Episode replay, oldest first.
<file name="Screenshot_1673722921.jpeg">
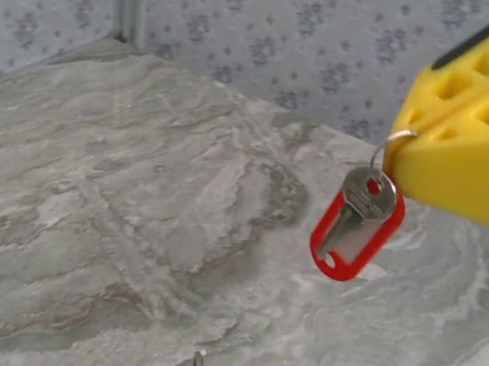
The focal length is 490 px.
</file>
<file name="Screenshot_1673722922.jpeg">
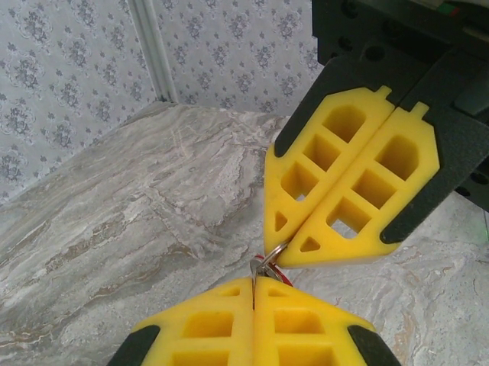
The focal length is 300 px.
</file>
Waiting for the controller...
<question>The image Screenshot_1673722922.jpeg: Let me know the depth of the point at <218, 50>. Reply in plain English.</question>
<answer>Roughly 28.4 inches from the viewpoint.</answer>
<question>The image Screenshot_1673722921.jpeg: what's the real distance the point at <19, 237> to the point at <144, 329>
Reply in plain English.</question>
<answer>5.6 inches or so.</answer>
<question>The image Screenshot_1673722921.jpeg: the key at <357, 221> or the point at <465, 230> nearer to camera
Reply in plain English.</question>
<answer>The key at <357, 221> sits closer.</answer>
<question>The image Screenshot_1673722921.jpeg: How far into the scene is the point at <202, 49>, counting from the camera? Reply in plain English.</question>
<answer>It's roughly 31.8 inches from the lens.</answer>
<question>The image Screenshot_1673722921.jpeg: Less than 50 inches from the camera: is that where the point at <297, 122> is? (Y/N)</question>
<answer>Y</answer>
